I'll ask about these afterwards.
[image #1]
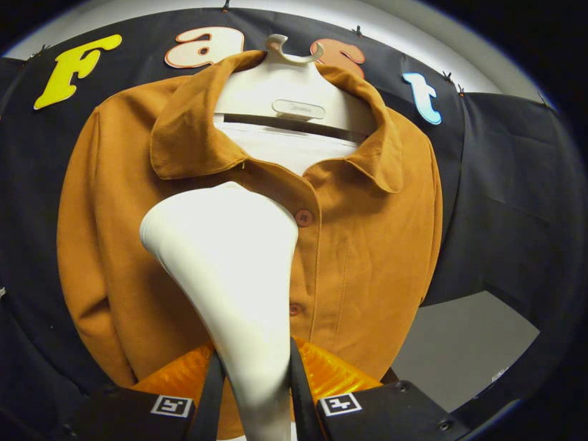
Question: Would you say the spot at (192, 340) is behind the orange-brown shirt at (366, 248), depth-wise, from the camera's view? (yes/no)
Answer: No

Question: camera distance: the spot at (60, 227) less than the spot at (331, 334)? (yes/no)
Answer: Yes

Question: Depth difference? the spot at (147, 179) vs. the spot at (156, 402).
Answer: Close to 112 mm.

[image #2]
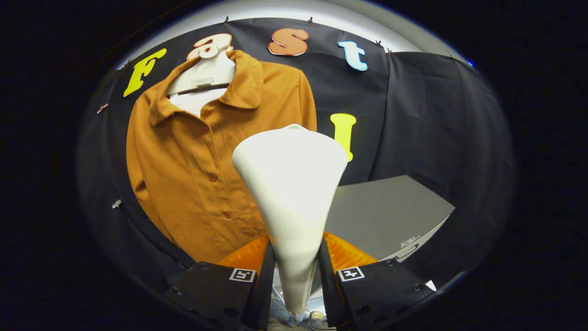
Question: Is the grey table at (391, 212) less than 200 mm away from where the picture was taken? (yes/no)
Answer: No

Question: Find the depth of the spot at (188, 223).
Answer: About 229 mm.

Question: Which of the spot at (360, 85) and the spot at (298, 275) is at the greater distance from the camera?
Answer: The spot at (360, 85).

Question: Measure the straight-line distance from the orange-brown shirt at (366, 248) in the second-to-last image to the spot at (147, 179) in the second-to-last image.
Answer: roughly 204 mm

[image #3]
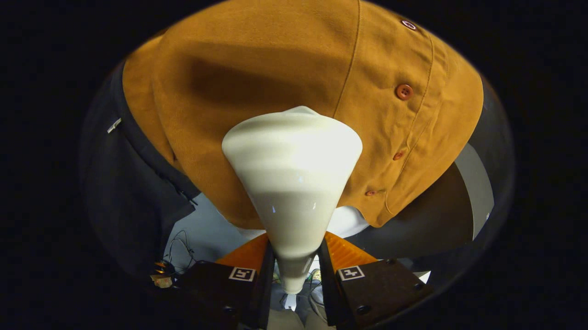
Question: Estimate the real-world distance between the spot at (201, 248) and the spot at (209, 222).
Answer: 187 mm or so.

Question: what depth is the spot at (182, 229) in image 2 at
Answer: 221 mm, roughly.

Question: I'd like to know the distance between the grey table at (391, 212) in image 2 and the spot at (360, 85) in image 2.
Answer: Looks like 792 mm.

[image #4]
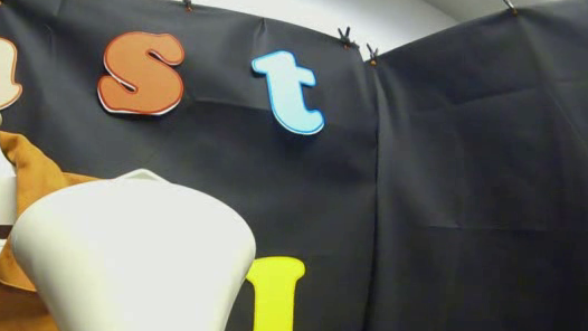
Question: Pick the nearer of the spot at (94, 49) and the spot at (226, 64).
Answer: Pretty sure it's the spot at (94, 49).

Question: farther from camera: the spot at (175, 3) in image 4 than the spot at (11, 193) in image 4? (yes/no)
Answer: Yes

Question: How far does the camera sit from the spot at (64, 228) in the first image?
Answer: I'd say 130 mm.

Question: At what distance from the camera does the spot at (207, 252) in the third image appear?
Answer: Estimated at 560 mm.

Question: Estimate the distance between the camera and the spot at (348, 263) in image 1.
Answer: It's about 207 mm away.

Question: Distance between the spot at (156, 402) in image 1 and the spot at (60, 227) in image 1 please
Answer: approx 190 mm

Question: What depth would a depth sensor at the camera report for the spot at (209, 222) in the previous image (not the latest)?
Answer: Maybe 631 mm.

